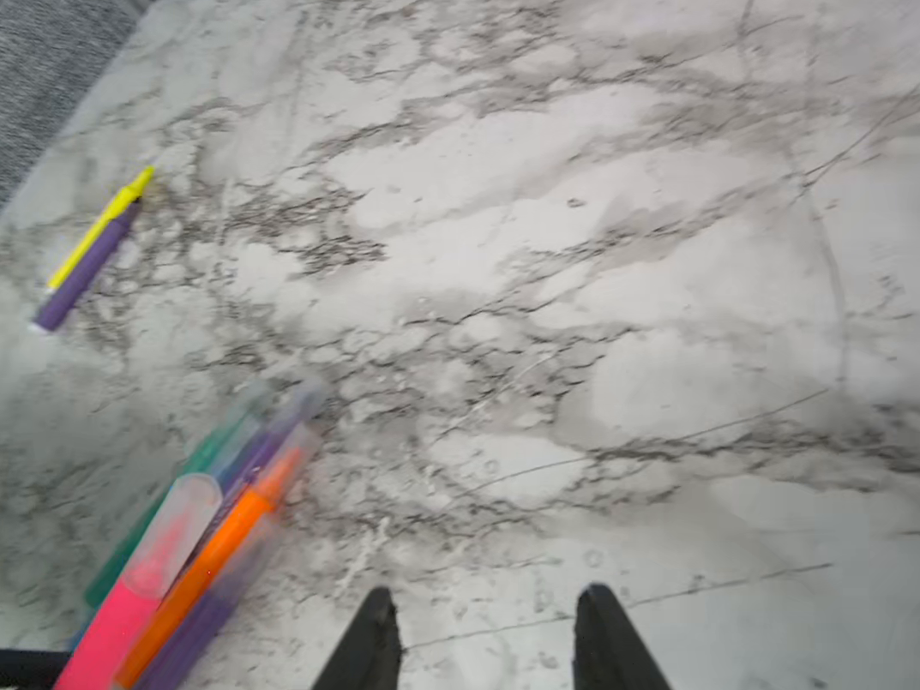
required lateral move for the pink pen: Left
